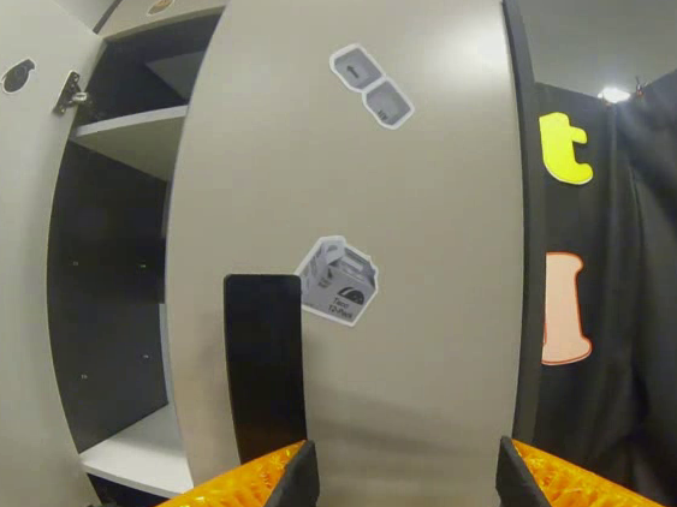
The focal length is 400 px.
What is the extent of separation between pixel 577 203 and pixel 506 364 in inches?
32.12

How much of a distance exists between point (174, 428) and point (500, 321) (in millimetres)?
519

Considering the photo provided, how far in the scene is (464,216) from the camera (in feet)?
0.903

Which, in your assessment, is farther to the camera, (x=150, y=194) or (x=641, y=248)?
(x=641, y=248)

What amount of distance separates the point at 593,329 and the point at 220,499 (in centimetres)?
97.8

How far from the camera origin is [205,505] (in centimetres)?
8.8

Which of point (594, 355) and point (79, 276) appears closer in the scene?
point (79, 276)

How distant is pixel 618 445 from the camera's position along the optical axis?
686 millimetres

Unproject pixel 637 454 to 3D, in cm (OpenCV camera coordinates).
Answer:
(77.3, 60.5, 63.7)

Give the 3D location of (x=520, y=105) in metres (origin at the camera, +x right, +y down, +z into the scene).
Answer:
(0.152, -0.153, 0.284)

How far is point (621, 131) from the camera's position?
0.904 meters

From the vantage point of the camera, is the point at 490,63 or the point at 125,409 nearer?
the point at 490,63

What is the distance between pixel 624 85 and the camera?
973mm

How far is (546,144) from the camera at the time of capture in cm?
90.1

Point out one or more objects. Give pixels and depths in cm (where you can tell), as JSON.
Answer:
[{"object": "grey cabinet", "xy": [117, 203], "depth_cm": 47.5}, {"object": "black handle", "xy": [263, 365]}]

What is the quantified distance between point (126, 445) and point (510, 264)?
0.553m

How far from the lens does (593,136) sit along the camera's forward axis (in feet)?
3.046

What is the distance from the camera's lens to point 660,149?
0.734 meters
